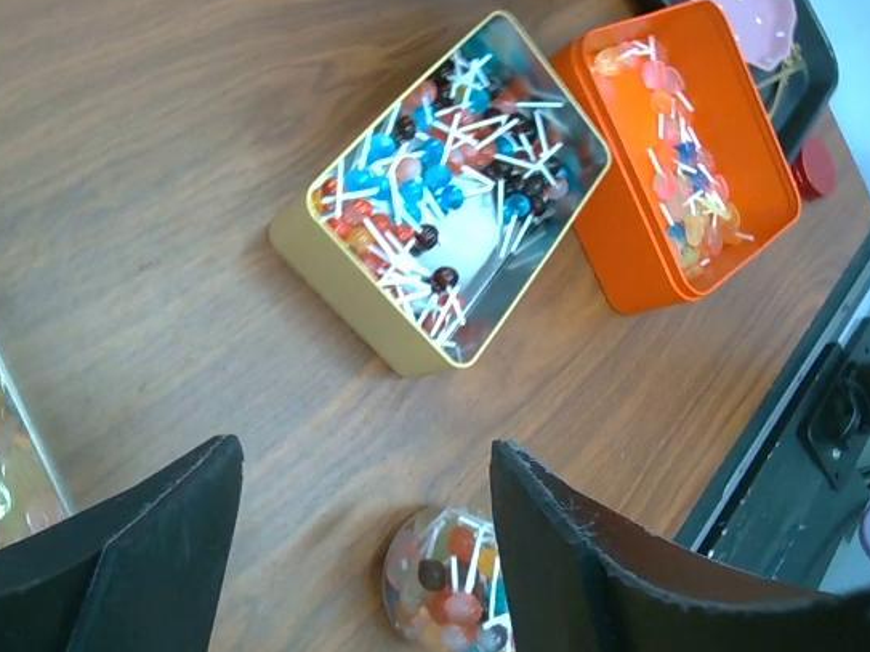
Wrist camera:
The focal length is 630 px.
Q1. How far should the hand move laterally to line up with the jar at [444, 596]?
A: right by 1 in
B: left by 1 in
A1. A

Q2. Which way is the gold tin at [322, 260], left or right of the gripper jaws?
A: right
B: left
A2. B

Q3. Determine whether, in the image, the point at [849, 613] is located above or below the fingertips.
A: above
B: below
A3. B

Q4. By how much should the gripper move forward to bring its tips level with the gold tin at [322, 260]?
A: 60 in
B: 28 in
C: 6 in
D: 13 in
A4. C

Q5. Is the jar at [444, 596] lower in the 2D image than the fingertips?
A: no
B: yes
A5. B

